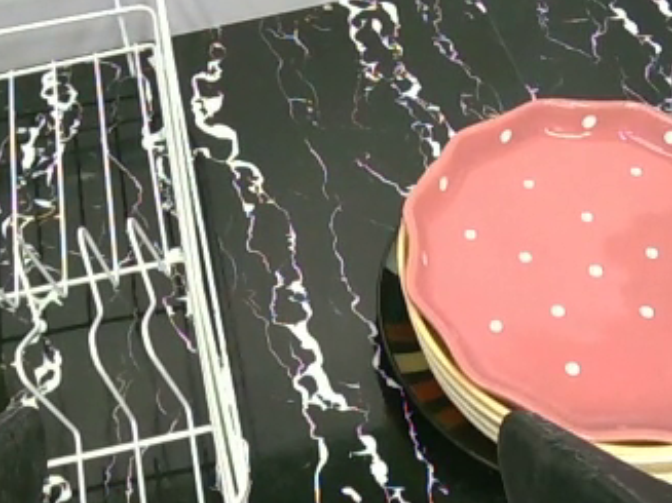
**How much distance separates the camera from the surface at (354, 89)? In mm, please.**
About 579 millimeters.

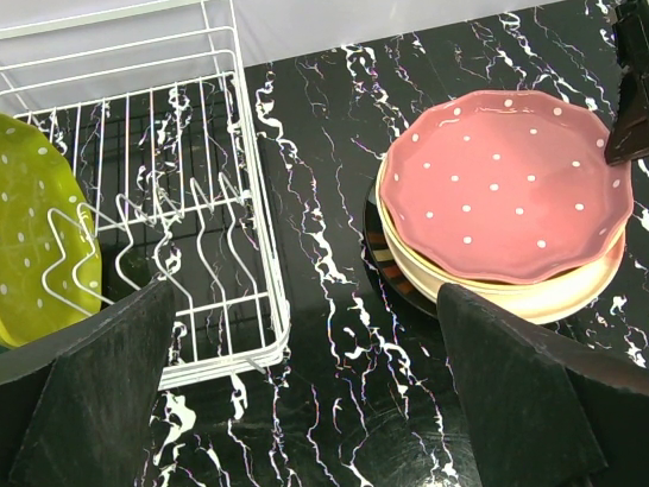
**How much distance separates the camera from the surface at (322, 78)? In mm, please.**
About 580 millimeters.

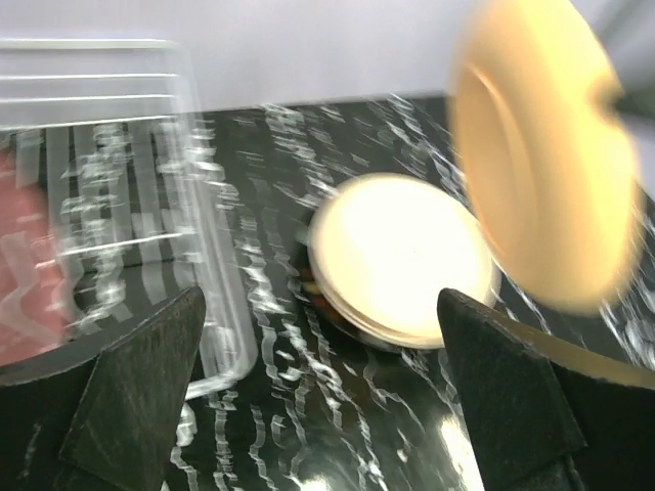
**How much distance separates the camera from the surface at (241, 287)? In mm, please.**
About 441 millimeters.

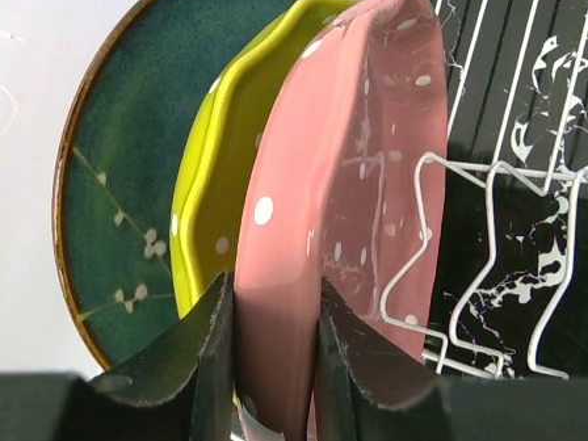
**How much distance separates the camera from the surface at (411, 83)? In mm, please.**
About 232 millimeters.

